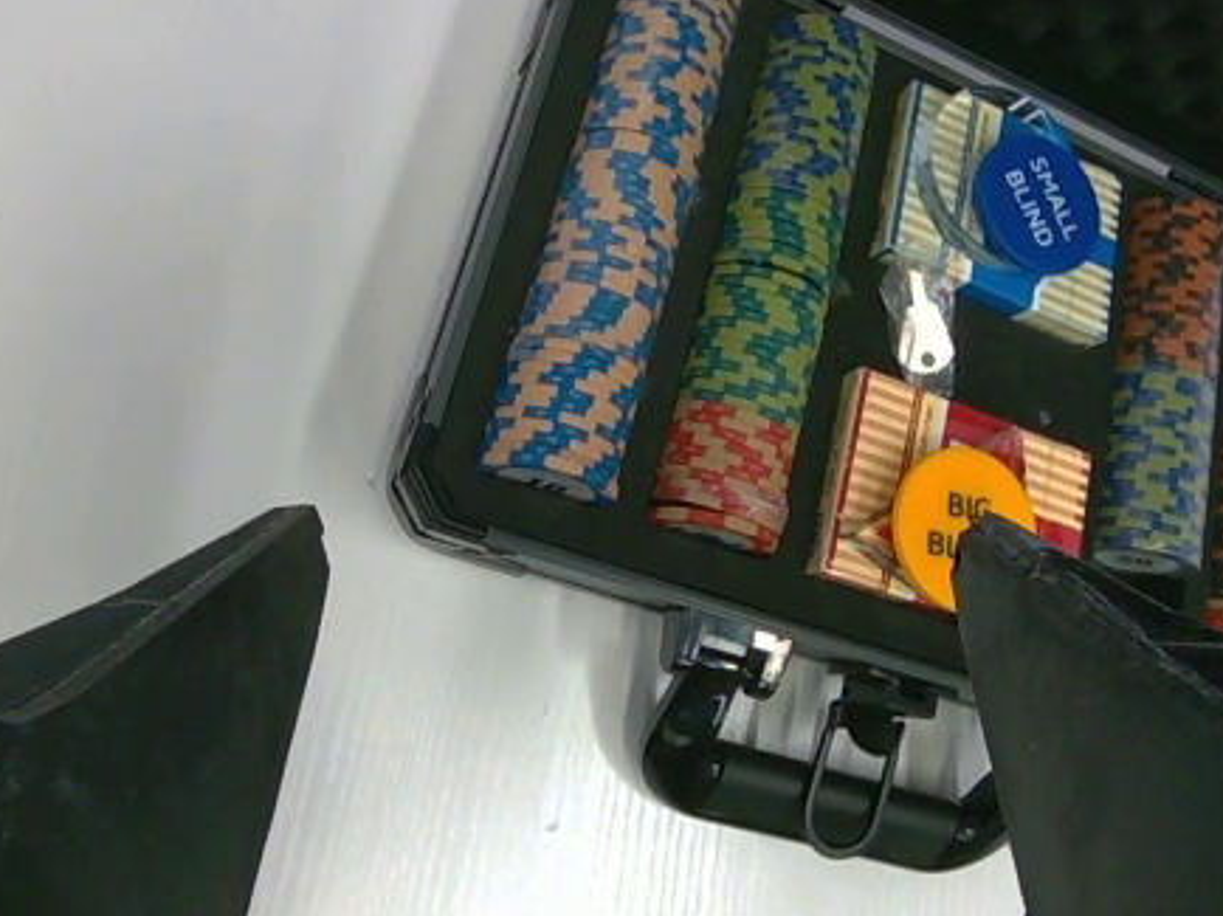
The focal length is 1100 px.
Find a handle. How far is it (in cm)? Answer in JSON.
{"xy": [708, 779], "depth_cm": 33.5}
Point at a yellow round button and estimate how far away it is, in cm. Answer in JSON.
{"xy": [953, 486], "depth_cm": 32.4}
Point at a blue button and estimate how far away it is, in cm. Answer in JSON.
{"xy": [1035, 195], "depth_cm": 36.0}
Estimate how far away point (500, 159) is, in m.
0.351
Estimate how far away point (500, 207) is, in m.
0.319
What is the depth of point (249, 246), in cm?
33.9
